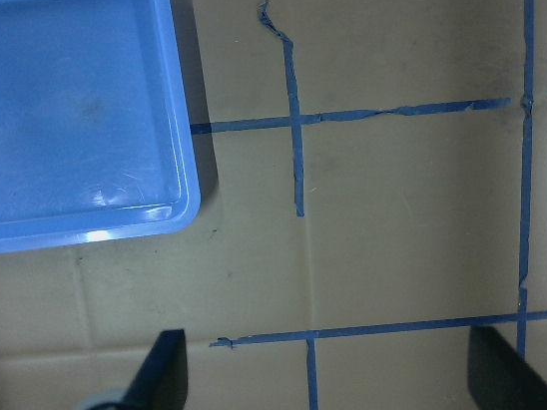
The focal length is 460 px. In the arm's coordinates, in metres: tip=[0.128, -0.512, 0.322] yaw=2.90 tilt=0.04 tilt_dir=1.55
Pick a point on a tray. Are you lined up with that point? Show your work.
Tray: at (70, 111)
Going straight down, the gripper lands at: (300, 185)
Offset right in the picture ≈ -0.230 m
Offset up in the picture ≈ 0.079 m
Picture right, in the arm's axes = (cos(yaw), sin(yaw)) = (cos(2.90), sin(2.90)) = (-0.971, 0.239)
Picture up, in the arm's axes = (-sin(yaw), cos(yaw)) = (-0.239, -0.971)
Move = offset right × picture right + offset up × picture up = -0.230 × (-0.971, 0.239) + 0.079 × (-0.239, -0.971) = (0.204, -0.132) m
Target = tip + move = (0.128, -0.512) + (0.204, -0.132) = (0.332, -0.644) m
Length of the move = √(0.204² + (-0.132)²) = 0.243 m
Lined up (within 0.02 m)? 0.243 ≥ 0.02, so no
